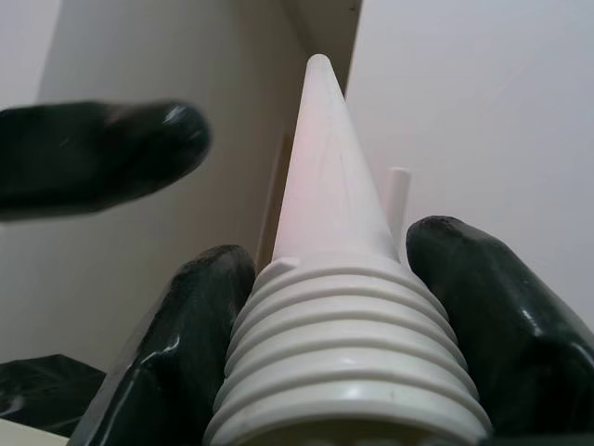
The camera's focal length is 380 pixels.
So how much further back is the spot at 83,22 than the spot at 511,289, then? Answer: 75.8 cm
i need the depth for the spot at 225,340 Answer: 7.2 cm
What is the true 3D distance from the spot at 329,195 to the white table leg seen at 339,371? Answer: 4.8 cm
